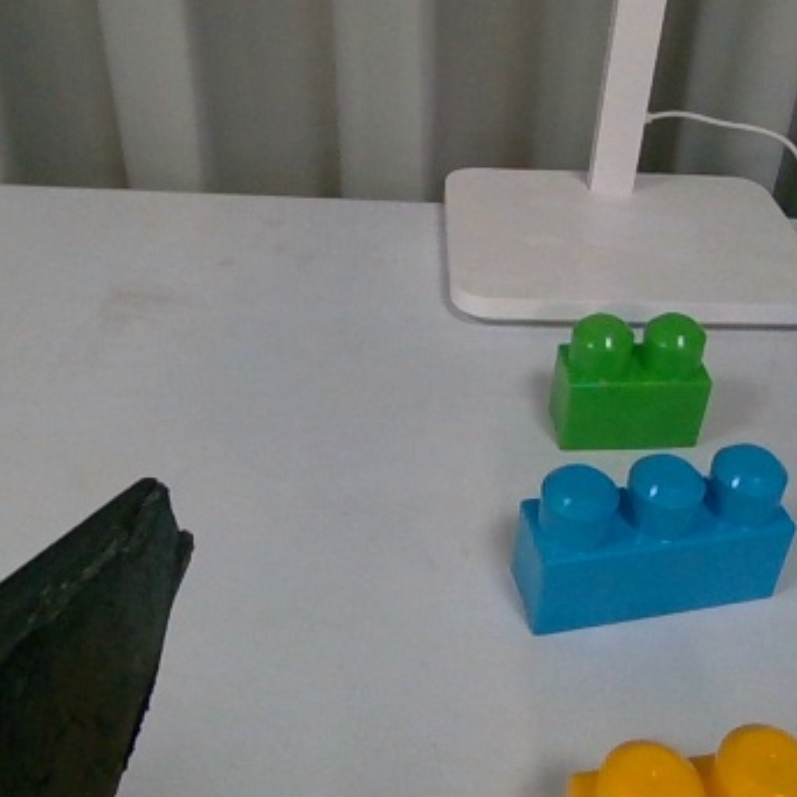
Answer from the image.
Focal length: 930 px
Q: how much distance between gripper fingers and the block @ (623, 392)
Measure in m.
A: 0.306
